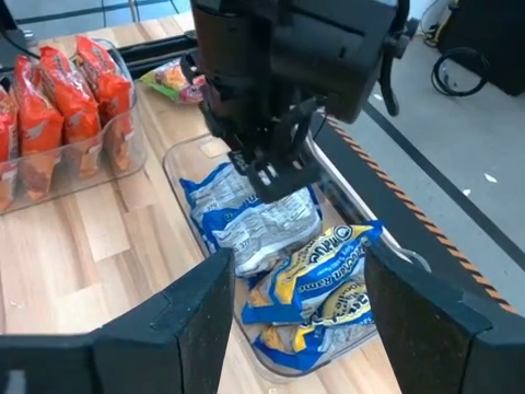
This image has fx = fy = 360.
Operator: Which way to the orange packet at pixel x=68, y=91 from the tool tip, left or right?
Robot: My answer: left.
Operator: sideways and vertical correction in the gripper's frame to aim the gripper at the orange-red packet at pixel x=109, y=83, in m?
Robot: You'd move 0.205 m left and 0.036 m up.
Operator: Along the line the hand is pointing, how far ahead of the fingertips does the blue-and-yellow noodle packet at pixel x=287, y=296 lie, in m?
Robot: Looks like 0.170 m.
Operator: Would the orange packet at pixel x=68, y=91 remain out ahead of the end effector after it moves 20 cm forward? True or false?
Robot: true
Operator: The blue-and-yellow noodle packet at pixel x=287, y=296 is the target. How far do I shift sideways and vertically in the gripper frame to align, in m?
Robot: It's 0.003 m right and 0.136 m down.
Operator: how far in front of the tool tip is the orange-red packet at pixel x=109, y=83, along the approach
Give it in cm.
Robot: Roughly 34.9 cm.
